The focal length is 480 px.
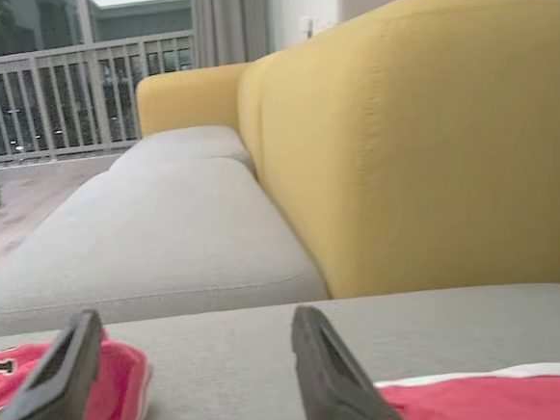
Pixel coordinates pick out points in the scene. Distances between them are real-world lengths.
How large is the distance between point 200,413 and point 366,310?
0.21 metres

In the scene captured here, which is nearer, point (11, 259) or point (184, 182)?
point (11, 259)

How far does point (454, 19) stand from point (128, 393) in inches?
20.55

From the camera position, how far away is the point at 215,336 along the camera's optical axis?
1.426 ft

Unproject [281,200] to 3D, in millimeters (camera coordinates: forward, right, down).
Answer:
(1164, 3, -21)

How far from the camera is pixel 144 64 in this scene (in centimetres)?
356.1

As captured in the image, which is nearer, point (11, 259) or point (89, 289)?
point (89, 289)

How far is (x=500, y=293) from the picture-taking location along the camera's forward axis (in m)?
0.53

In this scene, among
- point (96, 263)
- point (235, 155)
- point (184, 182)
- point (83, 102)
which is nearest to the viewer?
point (96, 263)

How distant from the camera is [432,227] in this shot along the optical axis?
2.067 ft

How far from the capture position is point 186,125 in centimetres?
268.1

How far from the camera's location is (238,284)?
26.01 inches

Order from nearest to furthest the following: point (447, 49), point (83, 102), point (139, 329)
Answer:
1. point (139, 329)
2. point (447, 49)
3. point (83, 102)

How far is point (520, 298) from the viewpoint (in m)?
0.51

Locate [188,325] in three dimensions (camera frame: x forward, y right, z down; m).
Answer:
(0.460, -0.089, 0.114)

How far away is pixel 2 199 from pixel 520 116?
308.9 cm

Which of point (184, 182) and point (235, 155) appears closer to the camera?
point (184, 182)

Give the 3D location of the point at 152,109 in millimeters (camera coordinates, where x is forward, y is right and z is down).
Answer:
(2680, -717, -575)

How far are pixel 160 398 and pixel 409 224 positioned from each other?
397 millimetres

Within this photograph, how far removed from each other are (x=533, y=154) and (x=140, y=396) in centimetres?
52.3

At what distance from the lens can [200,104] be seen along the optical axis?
8.658 ft

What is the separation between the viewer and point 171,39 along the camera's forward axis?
3529mm

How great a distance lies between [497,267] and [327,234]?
21.4 cm
